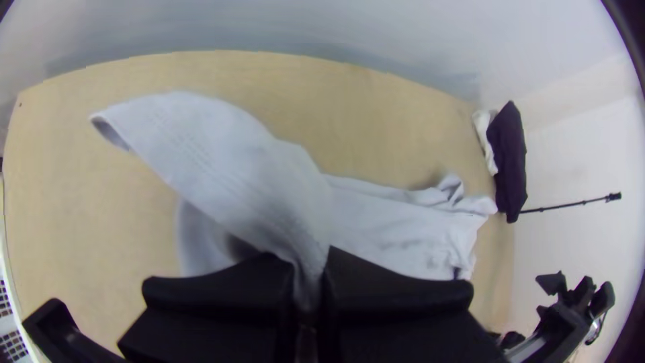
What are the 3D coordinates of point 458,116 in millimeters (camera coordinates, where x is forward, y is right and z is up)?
(443, 359, 163)

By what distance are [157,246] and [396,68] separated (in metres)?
0.64

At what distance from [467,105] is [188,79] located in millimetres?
632

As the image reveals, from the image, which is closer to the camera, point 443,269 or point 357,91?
point 443,269

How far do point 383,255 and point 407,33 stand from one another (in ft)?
1.51

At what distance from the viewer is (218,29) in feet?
1.09

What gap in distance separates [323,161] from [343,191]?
0.05 meters

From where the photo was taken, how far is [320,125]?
0.29 meters

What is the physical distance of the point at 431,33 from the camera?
386mm

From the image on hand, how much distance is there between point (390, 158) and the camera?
0.33 m

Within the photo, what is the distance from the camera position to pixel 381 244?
23.9 centimetres

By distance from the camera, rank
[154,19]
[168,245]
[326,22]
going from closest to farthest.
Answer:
[168,245], [154,19], [326,22]

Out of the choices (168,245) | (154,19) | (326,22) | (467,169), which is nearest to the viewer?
(168,245)

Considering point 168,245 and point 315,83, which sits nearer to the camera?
point 168,245

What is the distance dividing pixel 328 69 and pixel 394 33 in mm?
237

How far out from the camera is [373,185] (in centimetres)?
29.8

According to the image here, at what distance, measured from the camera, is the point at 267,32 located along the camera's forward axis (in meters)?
0.37

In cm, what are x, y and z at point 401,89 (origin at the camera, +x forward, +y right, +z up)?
(36.8, 17.2, 17.3)

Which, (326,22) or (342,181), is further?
(326,22)

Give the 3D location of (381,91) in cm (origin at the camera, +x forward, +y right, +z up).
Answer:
(34.6, 12.5, 15.5)

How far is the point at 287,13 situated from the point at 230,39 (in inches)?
4.85

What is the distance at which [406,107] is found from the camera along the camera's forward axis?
0.36 metres

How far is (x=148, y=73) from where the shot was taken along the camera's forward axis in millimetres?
211
